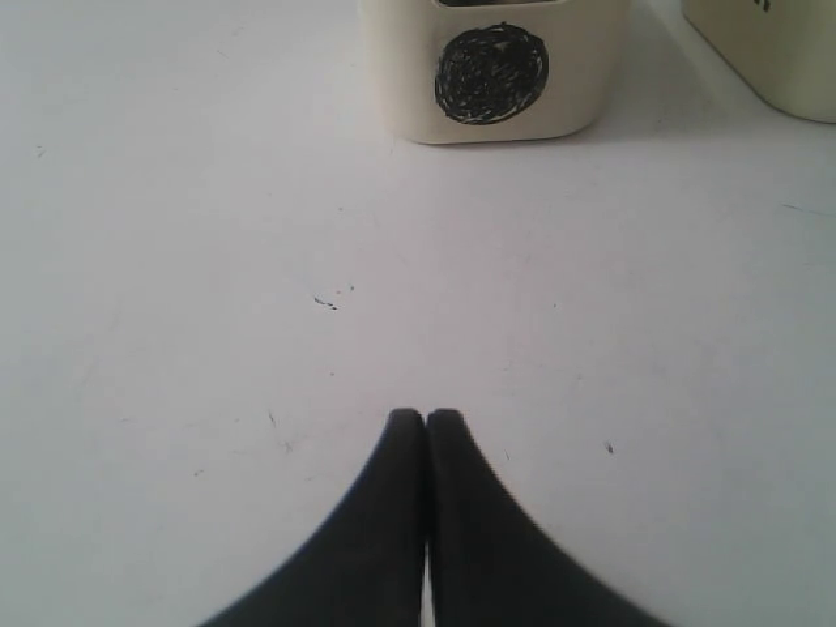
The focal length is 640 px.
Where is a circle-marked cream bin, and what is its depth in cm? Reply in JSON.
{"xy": [520, 71], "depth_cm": 38.4}
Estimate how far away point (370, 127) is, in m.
0.450
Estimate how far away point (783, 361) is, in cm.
28.6
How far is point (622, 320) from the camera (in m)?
0.308
